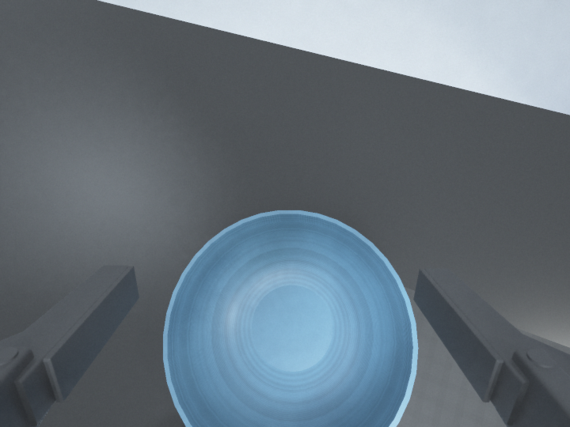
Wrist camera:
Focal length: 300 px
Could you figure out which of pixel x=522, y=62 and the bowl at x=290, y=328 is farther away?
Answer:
Pixel x=522, y=62, it's more distant.
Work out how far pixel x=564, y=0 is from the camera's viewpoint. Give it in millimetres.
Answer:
The depth is 1182 mm.
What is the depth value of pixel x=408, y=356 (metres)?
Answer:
I'd estimate 0.19 m.
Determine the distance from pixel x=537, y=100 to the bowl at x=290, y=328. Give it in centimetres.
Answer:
About 130 cm, straight-line.
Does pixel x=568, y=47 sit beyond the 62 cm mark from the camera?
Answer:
Yes
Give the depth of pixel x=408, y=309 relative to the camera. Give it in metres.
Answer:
The depth is 0.19 m.
